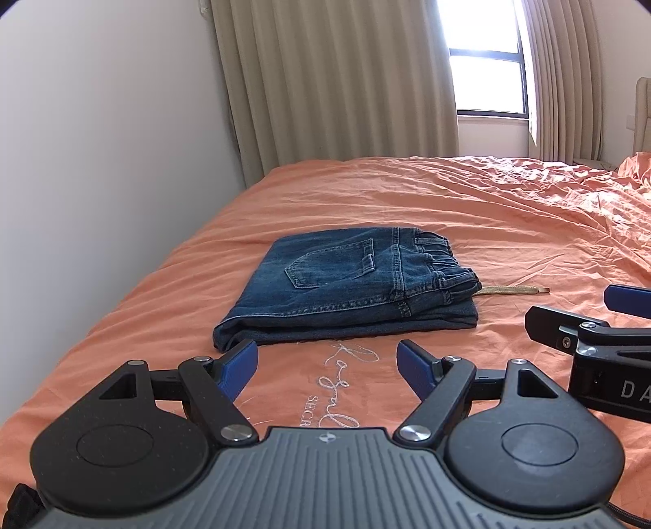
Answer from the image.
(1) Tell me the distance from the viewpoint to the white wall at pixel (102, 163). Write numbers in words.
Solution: Eighty-four centimetres
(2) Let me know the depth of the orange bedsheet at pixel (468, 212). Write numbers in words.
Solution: Sixty-six centimetres
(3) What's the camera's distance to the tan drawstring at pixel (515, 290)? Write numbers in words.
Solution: Forty centimetres
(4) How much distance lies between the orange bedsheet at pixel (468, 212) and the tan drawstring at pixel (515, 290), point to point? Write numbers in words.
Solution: Thirty-one centimetres
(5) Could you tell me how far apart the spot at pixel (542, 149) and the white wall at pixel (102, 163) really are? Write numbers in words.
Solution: Two hundred thirty-one centimetres
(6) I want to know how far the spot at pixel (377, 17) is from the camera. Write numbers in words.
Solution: One hundred twenty-four centimetres
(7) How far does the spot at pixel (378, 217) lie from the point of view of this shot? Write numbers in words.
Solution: Sixty-eight centimetres
